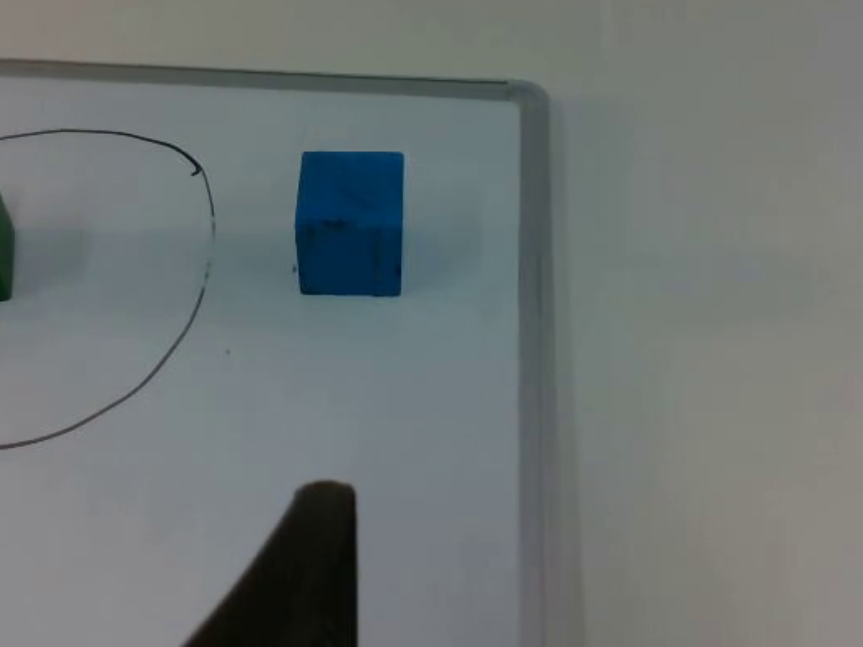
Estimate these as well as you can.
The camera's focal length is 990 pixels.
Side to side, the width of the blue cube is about 4.8 centimeters.
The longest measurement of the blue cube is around 6.7 centimeters.
